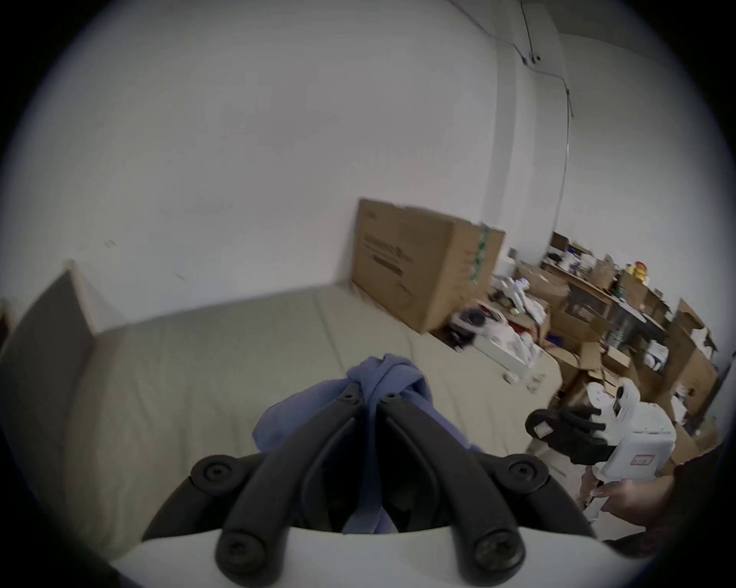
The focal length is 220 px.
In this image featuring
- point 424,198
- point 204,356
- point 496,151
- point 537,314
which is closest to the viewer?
point 204,356

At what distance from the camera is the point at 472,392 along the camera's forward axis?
0.64 m

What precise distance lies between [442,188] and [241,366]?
1.63 meters

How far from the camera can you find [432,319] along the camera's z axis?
0.90m

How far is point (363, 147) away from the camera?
0.99 metres

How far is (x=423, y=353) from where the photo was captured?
0.80 meters

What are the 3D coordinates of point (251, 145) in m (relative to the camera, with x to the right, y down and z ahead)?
(-0.490, -0.626, 0.686)

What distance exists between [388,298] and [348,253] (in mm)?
381

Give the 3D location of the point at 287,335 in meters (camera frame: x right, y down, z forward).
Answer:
(-0.312, 0.156, 0.797)

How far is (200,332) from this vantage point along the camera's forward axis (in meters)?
0.70

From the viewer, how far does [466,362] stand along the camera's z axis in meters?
0.78

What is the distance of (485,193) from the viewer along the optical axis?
174.6 centimetres

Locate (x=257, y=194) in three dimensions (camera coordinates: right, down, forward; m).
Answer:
(-0.484, -0.438, 0.804)

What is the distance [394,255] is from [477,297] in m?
0.51

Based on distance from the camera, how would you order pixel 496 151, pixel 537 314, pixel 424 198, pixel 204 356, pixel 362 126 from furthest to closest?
pixel 496 151 → pixel 424 198 → pixel 537 314 → pixel 362 126 → pixel 204 356

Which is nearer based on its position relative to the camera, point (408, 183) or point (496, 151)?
point (408, 183)

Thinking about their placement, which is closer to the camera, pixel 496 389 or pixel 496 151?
pixel 496 389

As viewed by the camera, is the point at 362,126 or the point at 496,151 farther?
the point at 496,151

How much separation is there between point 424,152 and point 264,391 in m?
1.53

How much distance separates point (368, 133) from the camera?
95.8 cm

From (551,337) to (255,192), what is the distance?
197.5 centimetres

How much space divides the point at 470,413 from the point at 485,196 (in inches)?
78.62

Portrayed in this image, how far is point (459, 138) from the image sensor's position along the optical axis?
1.30 meters
